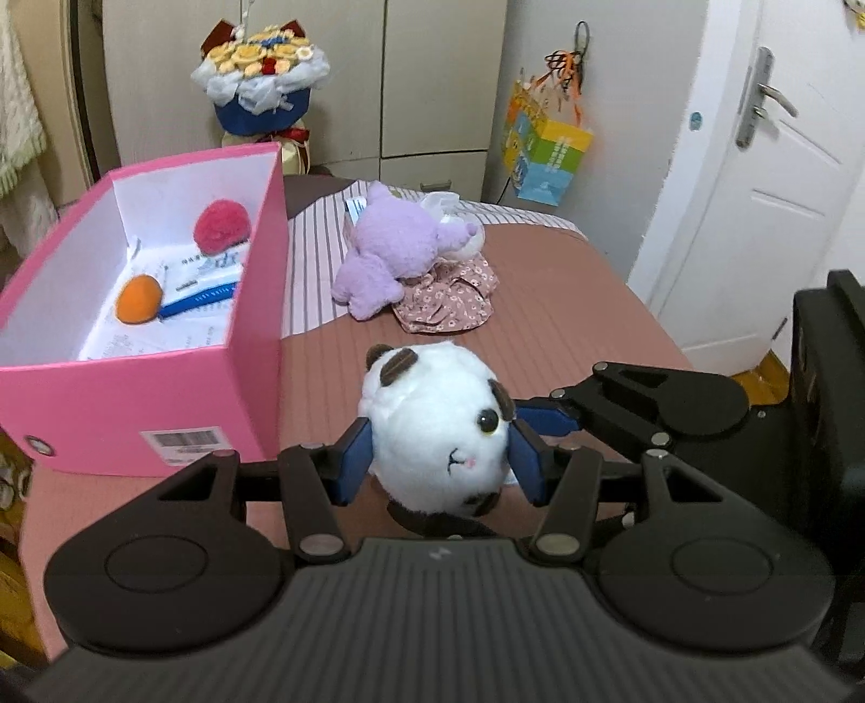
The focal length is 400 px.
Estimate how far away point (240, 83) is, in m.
0.548
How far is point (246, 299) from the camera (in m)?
0.189
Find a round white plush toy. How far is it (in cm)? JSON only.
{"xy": [439, 413], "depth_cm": 14.7}
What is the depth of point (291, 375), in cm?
28.1
